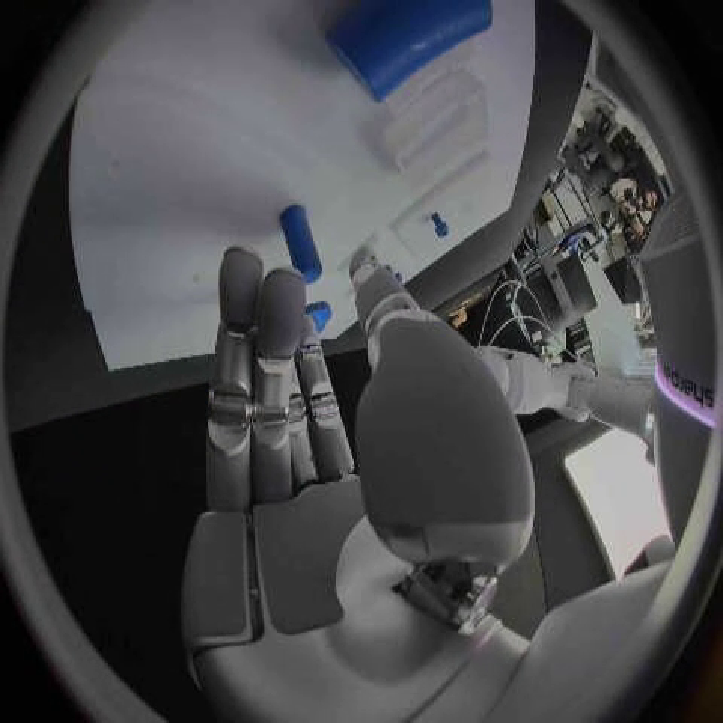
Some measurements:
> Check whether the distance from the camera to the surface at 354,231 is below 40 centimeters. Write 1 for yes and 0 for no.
1
